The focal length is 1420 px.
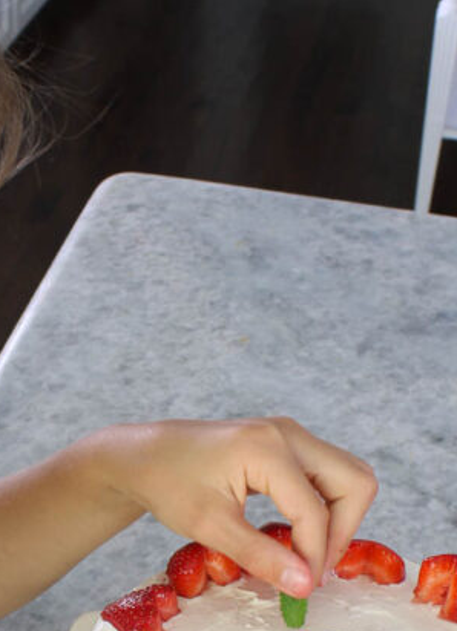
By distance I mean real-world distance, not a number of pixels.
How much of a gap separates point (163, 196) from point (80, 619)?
26.0 inches

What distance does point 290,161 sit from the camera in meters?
3.56

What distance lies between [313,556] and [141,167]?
261 cm

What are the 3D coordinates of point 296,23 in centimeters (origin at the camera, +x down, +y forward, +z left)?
(-85, 429, -20)

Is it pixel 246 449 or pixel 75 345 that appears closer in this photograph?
pixel 246 449

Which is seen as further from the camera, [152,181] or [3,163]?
[152,181]

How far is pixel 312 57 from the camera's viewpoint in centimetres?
410

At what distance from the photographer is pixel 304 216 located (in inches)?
59.2

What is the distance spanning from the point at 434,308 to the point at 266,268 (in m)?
0.17

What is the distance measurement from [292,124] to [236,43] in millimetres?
507

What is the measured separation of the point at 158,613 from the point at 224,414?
330 mm

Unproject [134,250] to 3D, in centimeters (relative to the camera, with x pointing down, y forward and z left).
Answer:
(-7, 144, 10)

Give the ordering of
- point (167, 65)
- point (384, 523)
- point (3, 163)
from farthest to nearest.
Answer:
point (167, 65) > point (384, 523) > point (3, 163)

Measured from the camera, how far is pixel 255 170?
11.5 feet

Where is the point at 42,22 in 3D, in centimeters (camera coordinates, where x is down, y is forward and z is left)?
(-83, 412, 53)

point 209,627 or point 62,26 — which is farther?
point 62,26

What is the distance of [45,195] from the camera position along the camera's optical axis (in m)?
3.31

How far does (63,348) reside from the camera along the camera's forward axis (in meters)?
1.29

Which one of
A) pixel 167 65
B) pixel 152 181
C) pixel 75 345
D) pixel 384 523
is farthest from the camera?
pixel 167 65

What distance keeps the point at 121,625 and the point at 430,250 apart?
69 cm

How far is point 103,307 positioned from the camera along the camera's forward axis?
135cm

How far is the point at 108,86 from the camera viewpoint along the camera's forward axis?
12.5 ft

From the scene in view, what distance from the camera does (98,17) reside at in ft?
13.7
